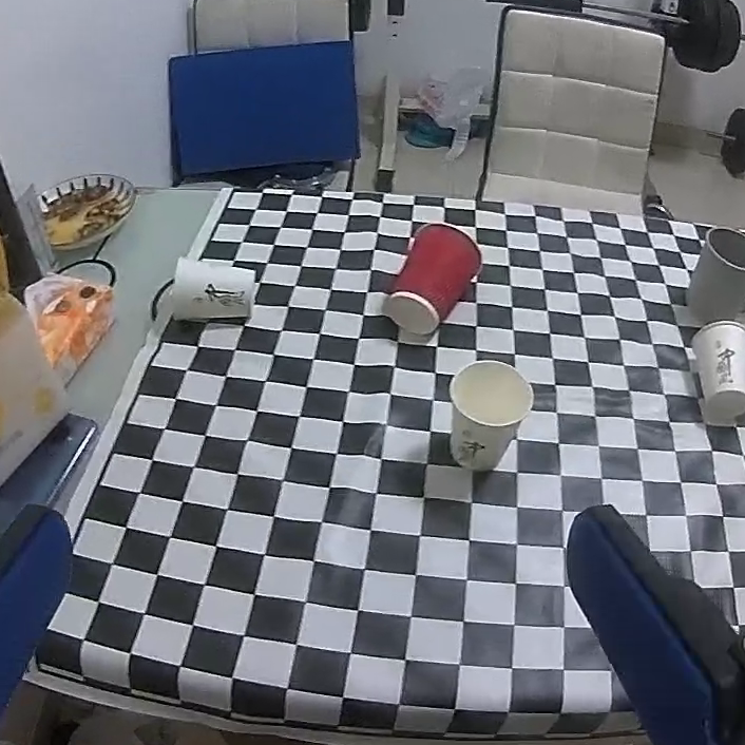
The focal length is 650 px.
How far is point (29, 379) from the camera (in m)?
0.579
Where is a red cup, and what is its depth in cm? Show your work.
Position in the image: (444, 259)
Edges: (409, 336), (457, 229)
Size in the image = sqrt((457 - 409)^2 + (336 - 229)^2) = 117 px
True size ≈ 13.5 cm
Depth = focal length * true size / size in the image = 650 * 13.5 / 117 = 75.0 cm
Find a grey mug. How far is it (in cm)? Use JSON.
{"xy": [725, 282], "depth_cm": 67.4}
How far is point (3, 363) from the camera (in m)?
0.550
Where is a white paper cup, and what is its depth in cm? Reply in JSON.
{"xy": [491, 397], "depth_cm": 55.4}
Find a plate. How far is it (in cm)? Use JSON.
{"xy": [87, 211], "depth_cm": 90.9}
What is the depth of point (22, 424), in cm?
57.5
